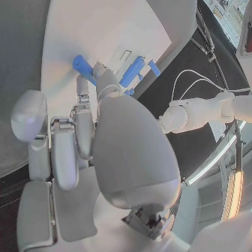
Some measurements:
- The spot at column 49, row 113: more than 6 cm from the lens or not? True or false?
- true
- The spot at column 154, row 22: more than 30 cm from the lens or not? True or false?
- false
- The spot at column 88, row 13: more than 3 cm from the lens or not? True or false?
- true
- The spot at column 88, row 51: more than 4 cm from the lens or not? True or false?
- true
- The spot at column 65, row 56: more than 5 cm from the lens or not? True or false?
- true
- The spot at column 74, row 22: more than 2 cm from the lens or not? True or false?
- true
